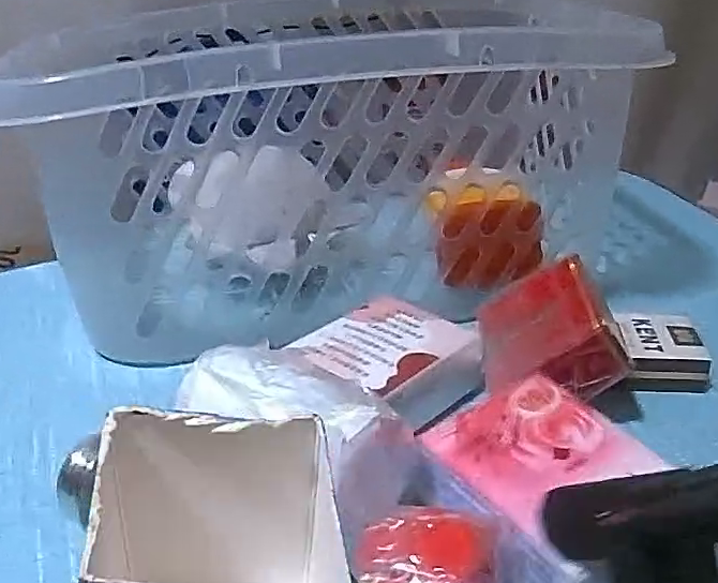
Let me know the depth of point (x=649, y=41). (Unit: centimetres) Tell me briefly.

I'd estimate 30.0cm.

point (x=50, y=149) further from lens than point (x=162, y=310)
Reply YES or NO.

NO.

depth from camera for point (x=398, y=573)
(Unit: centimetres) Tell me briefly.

Point (x=398, y=573) sits about 18.0cm away.

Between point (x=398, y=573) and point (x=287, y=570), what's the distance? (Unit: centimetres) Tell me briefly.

I'd say 7.1cm.

